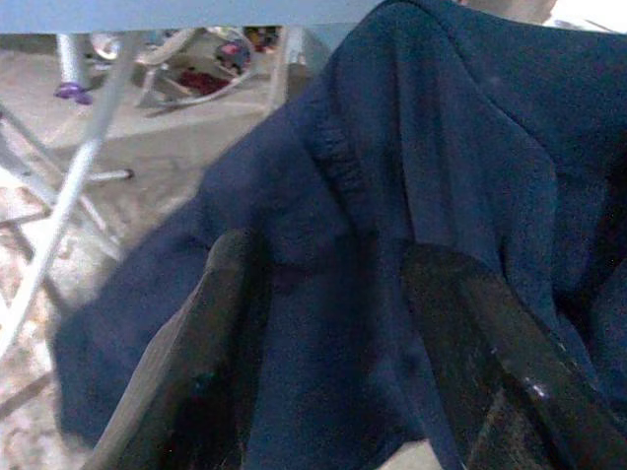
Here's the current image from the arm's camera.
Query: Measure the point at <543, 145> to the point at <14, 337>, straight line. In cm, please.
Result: That's roughly 80.3 cm.
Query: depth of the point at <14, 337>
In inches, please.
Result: About 25.7 in from the camera.
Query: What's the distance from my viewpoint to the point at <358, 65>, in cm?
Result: The depth is 11.0 cm.
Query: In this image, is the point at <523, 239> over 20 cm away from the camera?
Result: no
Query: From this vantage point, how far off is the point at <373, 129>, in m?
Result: 0.113 m.
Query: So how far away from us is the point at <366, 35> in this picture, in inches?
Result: It's roughly 4.3 in from the lens.
